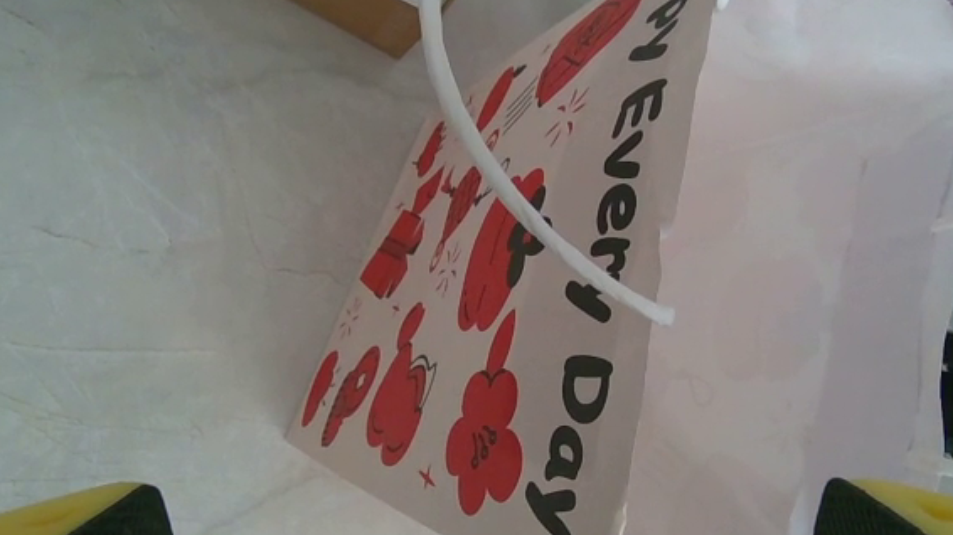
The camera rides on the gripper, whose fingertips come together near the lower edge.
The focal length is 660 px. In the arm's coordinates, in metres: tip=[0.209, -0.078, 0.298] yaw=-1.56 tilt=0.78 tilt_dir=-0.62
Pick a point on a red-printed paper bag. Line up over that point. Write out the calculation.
Red-printed paper bag: pixel (846, 41)
Spot straight below the gripper: (209, 411)
Offset right in the picture ≈ 0.154 m
Offset up in the picture ≈ 0.125 m
Picture right, in the arm's axes = (cos(yaw), sin(yaw)) = (cos(-1.56), sin(-1.56)) = (0.011, -1.000)
Picture up, in the arm's axes = (-sin(yaw), cos(yaw)) = (1.000, 0.011)
Move = offset right × picture right + offset up × picture up = 0.154 × (0.011, -1.000) + 0.125 × (1.000, 0.011) = (0.127, -0.153) m
Goal = tip + move = (0.209, -0.078) + (0.127, -0.153) = (0.336, -0.231) m
Distance to move = √(0.127² + (-0.153)²) = 0.199 m
Lined up already (within 0.02 m)? 0.199 ≥ 0.02, so no
